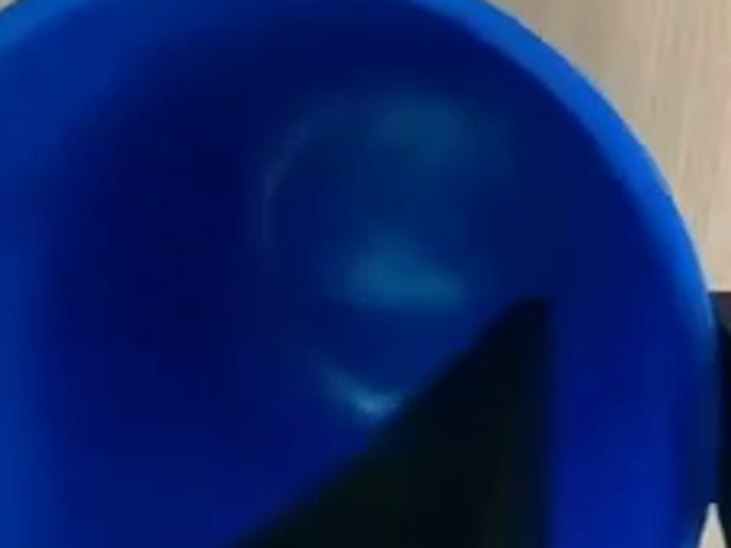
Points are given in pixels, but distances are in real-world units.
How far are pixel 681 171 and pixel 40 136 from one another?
118mm

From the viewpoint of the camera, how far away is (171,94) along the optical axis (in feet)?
0.418

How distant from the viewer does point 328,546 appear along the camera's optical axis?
0.061 metres

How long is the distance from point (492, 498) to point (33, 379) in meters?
0.079

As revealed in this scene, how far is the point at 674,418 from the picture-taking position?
9.1cm

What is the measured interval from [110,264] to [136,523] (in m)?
0.032

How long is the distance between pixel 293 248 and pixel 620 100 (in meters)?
0.072

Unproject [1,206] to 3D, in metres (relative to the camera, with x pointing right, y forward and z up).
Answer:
(-0.038, 0.120, 0.008)

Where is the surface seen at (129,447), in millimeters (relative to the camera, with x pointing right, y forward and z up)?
(-28, 138, -21)

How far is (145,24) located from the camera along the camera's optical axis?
0.099m

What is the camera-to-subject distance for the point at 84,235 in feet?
0.442

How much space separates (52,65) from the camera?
10.2cm

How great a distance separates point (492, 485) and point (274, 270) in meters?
0.089

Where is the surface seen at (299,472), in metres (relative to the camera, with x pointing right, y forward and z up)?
(-0.008, 0.147, -0.026)

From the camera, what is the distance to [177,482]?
14.0 centimetres

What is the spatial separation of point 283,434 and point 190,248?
0.028 m

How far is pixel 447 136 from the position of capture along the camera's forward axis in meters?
0.139

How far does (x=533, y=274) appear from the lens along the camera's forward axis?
13.4cm
